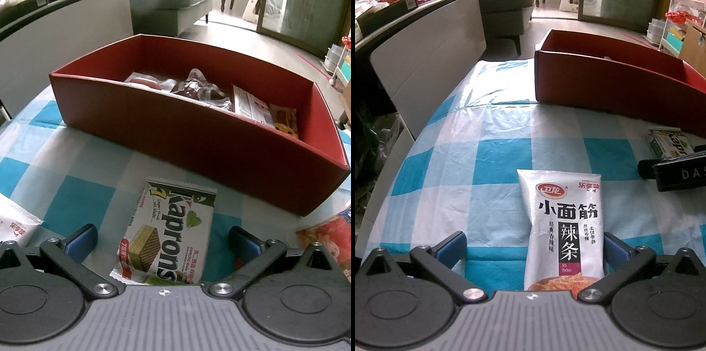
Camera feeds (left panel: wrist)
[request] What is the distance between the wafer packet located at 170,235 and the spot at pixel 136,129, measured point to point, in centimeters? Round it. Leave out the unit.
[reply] 9
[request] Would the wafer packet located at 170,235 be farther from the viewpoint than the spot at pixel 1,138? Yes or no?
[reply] no
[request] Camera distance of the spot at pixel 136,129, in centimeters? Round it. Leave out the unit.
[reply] 17
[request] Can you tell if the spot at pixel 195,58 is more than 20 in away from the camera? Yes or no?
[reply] no
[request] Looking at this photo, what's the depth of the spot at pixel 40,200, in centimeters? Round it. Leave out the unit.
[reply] 16
